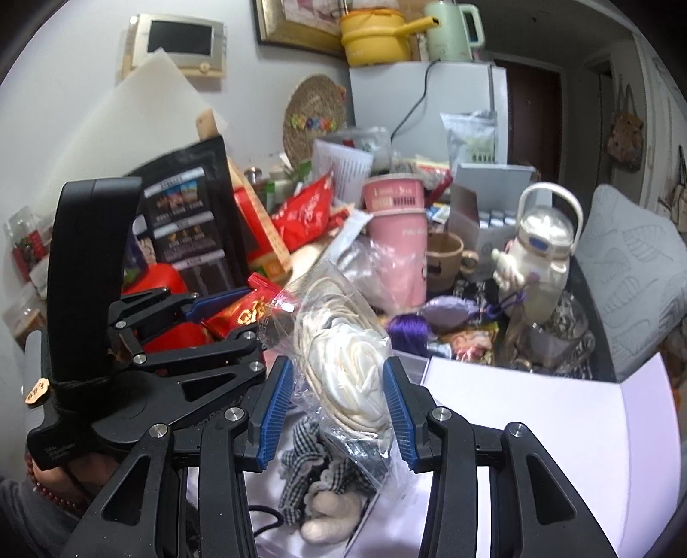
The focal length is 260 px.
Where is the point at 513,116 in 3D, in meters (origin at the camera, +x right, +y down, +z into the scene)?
(2.215, -2.230, 2.222)

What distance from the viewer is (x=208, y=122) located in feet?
0.763

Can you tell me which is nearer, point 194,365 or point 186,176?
point 194,365

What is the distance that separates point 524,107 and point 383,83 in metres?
3.084

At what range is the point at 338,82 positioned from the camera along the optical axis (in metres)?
0.745

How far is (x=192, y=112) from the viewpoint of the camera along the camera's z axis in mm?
353

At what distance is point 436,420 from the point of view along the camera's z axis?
7.1cm

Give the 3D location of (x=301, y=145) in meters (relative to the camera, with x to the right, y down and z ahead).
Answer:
(-0.075, -0.302, 0.480)

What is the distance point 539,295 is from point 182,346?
43.0 centimetres

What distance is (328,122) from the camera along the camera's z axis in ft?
1.712

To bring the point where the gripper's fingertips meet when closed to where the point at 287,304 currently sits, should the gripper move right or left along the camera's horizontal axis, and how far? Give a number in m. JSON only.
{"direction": "left", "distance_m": 0.026}

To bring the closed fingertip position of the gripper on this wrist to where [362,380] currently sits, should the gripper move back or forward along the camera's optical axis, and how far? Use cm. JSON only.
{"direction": "back", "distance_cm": 2.7}

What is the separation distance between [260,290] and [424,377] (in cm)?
15.8

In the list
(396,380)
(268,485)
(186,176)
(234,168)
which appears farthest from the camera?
(234,168)

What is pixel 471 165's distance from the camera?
1.143 feet

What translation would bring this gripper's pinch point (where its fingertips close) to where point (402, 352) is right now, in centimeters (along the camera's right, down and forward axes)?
(6.1, 2.2, 11.9)

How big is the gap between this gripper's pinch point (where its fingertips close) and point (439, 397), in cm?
11.9

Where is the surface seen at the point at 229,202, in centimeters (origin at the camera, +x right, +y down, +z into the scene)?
(-12.4, -10.2, 27.2)

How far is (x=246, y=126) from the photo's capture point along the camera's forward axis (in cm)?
50.6

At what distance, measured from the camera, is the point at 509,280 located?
28.9 centimetres

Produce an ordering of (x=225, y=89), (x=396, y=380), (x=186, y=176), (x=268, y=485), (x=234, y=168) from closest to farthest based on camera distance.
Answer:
(x=396, y=380) < (x=268, y=485) < (x=186, y=176) < (x=234, y=168) < (x=225, y=89)

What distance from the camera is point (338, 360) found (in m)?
0.104

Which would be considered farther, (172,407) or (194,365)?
(194,365)

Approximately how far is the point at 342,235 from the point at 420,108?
636 millimetres

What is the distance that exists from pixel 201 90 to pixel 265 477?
65.0cm

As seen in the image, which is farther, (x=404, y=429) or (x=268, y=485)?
(x=268, y=485)

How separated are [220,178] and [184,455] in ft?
0.926
